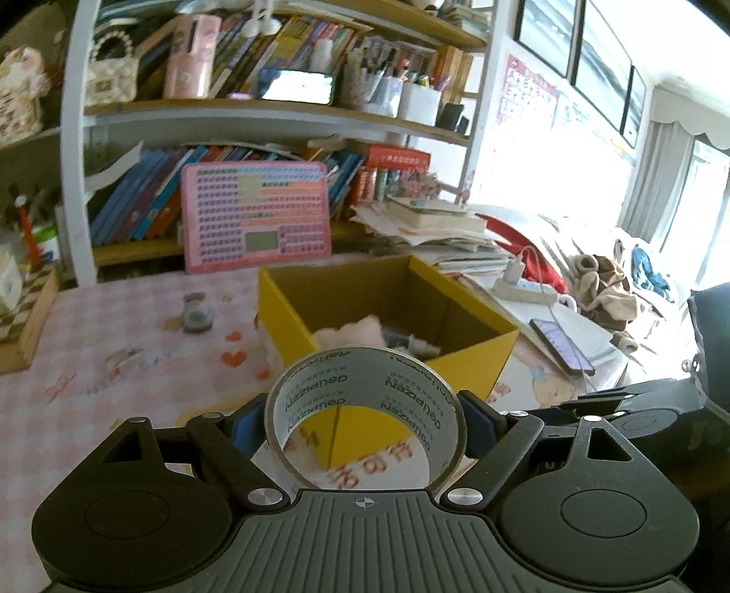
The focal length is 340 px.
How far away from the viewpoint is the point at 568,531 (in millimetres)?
44

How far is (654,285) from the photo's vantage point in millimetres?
2184

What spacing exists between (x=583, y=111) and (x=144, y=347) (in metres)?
2.329

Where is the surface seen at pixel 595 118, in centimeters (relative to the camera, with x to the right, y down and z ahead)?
(150.1, -128.8, 158.0)

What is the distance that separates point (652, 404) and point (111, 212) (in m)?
0.833

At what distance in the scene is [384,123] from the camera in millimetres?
677

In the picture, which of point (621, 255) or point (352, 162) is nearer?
point (352, 162)

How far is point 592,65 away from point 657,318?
1.603 m

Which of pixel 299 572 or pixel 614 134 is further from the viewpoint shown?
pixel 614 134

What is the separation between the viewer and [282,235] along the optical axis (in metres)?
0.685

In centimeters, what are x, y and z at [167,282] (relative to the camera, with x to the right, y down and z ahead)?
(-36.8, -6.0, 55.3)

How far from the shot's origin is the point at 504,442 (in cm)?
7.9

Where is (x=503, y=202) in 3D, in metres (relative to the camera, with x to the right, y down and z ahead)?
(0.660, -0.544, 1.486)

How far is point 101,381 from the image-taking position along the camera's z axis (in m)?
0.330

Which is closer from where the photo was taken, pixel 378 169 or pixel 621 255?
pixel 378 169

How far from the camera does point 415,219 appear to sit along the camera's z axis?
0.728 meters

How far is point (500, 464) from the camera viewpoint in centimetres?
7.0

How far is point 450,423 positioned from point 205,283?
22.25 inches

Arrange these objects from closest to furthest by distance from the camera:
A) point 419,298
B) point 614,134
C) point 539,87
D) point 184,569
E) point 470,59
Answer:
point 184,569
point 419,298
point 470,59
point 539,87
point 614,134

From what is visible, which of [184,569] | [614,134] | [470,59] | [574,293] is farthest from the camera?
[614,134]

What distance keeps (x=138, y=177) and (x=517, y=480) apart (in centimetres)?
74.7

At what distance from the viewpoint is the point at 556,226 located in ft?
5.131

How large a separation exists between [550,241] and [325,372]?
163.7 centimetres
